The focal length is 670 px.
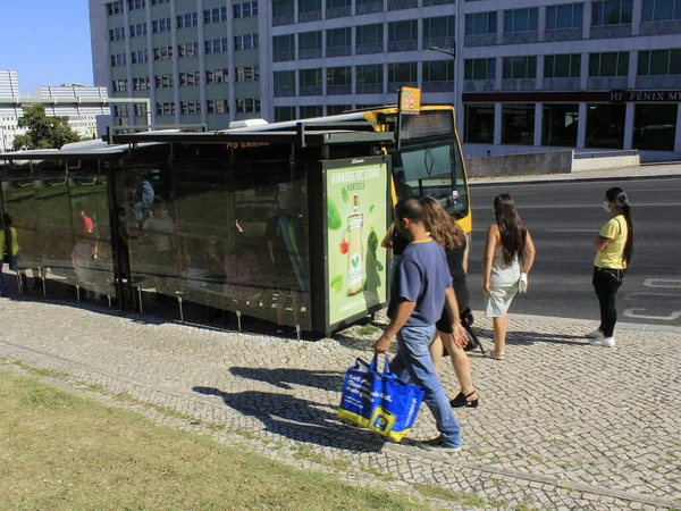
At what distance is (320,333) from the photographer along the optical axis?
8.37 metres

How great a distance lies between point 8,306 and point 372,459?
8.48 m

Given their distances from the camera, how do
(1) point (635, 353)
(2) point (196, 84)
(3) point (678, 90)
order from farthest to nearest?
(2) point (196, 84) → (3) point (678, 90) → (1) point (635, 353)

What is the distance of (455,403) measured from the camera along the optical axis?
5.86 metres

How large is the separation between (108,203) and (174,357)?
334 cm

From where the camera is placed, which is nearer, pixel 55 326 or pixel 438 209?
pixel 438 209

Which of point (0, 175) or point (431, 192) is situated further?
point (0, 175)

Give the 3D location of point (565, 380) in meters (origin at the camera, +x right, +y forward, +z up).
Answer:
(2.16, 6.43, -1.20)

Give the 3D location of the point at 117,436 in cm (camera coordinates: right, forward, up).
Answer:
(-178, 536, -145)

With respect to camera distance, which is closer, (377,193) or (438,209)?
(438,209)

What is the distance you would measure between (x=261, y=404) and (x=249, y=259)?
2.48 metres

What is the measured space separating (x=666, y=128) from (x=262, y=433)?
4134cm

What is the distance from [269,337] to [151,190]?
2767 millimetres

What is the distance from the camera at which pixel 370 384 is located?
5035mm

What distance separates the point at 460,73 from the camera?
4944cm

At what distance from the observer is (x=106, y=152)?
965 cm

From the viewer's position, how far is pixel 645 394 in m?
6.00

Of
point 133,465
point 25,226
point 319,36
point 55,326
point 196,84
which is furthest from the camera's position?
point 196,84

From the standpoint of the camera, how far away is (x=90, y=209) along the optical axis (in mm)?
10367

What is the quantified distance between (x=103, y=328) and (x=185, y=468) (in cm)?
491

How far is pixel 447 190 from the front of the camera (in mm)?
10469

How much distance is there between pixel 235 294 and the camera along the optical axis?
8.51 m

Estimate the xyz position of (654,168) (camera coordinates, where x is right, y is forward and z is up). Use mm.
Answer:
(15720, 33562, 4349)
